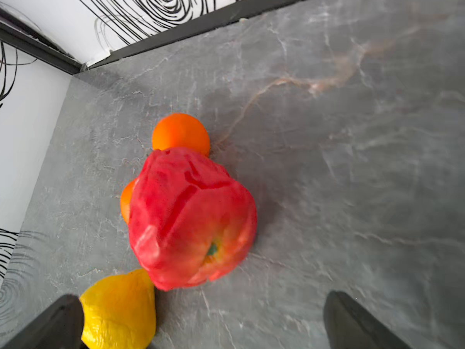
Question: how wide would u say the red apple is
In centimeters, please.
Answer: 6.6 cm

